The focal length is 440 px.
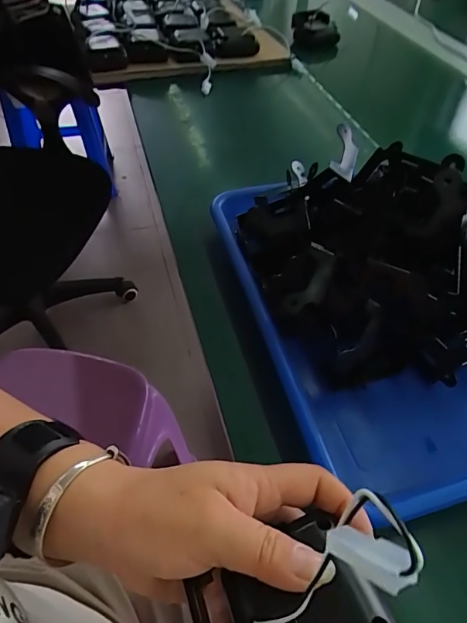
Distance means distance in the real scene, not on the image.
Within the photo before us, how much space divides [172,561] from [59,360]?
594 mm

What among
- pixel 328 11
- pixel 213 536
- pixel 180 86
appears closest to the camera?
pixel 213 536

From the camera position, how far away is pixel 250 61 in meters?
0.72

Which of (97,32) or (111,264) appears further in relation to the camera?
(111,264)

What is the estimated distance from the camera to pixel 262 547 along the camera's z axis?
0.19 meters

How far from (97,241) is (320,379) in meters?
1.36

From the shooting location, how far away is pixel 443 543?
259 mm

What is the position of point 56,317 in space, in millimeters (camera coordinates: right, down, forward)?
(-547, 18, 1363)

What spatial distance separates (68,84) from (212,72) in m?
0.60

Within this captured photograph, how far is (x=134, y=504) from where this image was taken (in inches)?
8.08

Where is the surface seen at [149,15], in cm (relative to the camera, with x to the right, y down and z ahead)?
(-14.4, -50.9, 75.5)

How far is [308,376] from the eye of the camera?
1.185ft

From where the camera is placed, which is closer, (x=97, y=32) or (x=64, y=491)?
(x=64, y=491)

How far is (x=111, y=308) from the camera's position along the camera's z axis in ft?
4.65

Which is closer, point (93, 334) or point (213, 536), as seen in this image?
point (213, 536)

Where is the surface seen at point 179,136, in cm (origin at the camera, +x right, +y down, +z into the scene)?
(-7.0, -22.7, 57.2)

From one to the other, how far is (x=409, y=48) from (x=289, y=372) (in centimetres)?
144.4

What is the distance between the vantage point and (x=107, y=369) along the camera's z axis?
72.1 cm

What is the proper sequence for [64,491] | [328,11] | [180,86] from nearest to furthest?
[64,491]
[180,86]
[328,11]

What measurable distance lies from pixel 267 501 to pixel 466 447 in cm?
16.7

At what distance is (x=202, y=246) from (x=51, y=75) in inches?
36.60

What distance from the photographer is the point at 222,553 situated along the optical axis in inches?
7.45

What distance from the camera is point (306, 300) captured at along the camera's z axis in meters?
0.32
